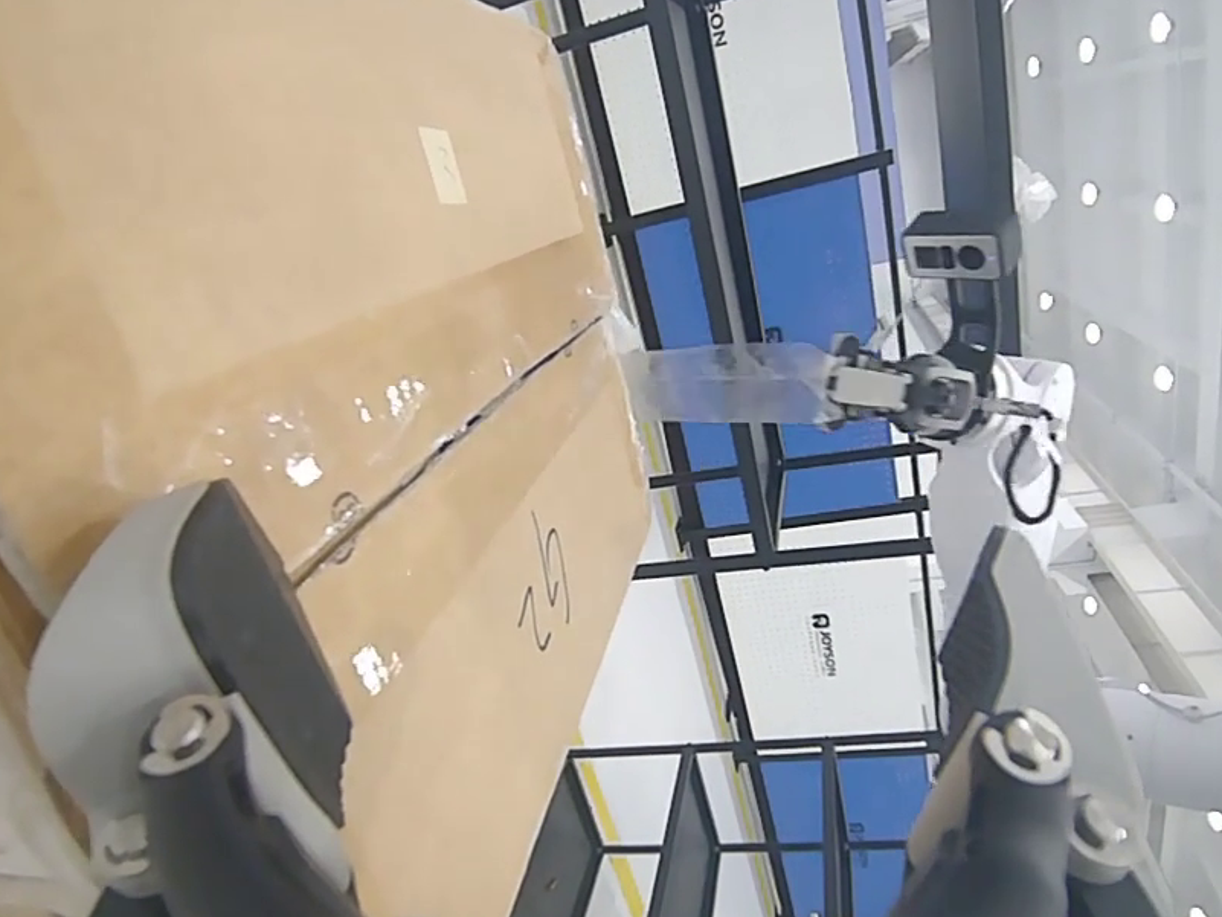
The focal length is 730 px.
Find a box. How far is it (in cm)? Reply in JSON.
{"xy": [96, 185], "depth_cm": 10.0}
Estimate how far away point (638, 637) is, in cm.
269.9
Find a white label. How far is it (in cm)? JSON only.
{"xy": [435, 141], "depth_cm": 20.6}
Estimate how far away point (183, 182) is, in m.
0.116
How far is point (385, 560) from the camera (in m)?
0.160
